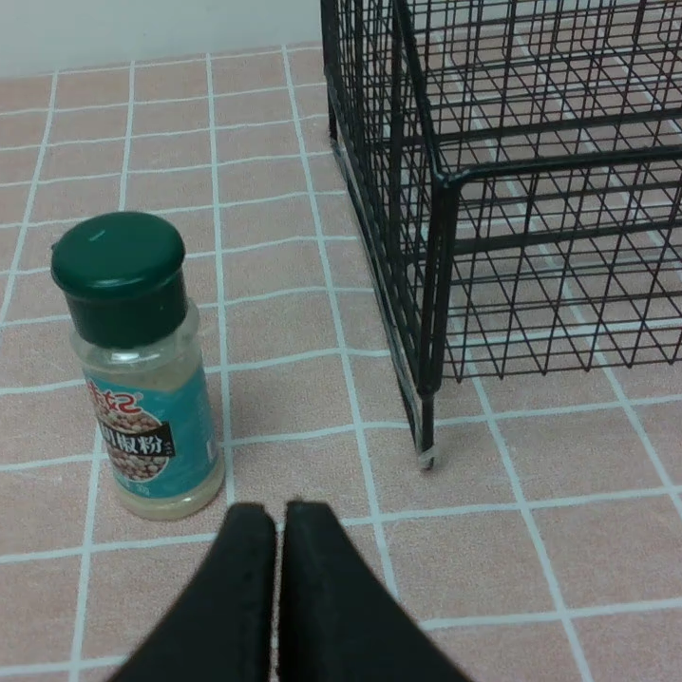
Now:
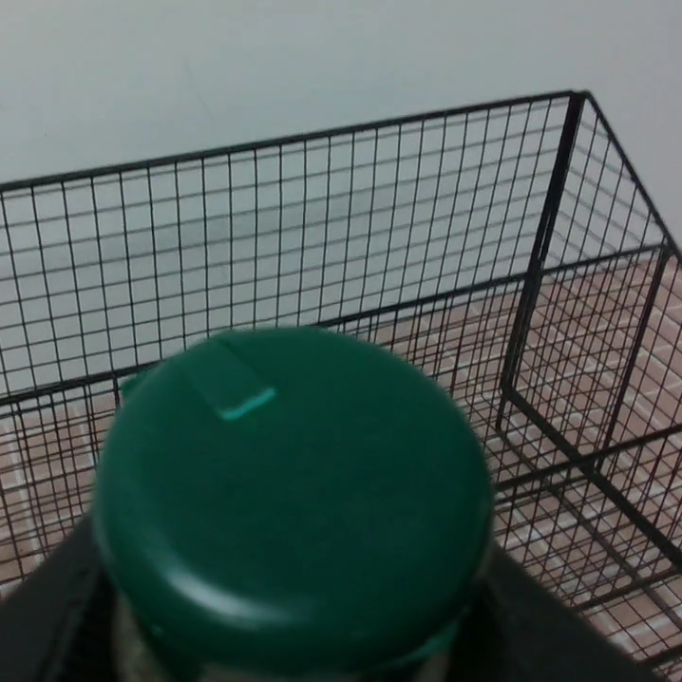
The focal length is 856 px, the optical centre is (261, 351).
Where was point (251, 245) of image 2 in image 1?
out of view
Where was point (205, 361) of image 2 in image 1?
moved
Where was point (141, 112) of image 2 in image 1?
out of view
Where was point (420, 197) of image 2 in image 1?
out of view
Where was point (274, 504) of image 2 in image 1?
moved
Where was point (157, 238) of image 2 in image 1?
out of view
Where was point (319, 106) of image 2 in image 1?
out of view
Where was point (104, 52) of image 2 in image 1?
out of view
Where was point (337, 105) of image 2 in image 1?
out of view
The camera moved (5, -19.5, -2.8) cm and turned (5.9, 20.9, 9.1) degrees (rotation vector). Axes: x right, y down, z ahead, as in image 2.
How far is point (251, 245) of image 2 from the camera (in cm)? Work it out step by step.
Same point in image 1: out of view, so can't triangulate
Depth by eye ~ 56.3 cm
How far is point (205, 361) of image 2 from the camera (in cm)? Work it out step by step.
Same point in image 1: it moved, so can't triangulate
Depth by eye ~ 8.6 cm
